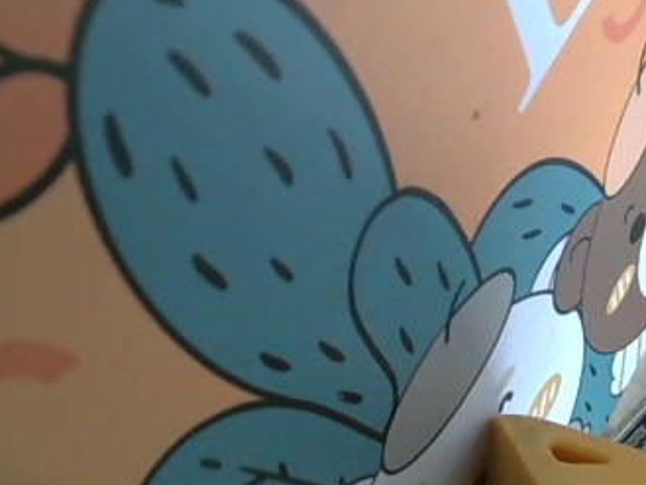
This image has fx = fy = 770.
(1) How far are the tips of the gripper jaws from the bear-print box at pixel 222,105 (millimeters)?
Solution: 61
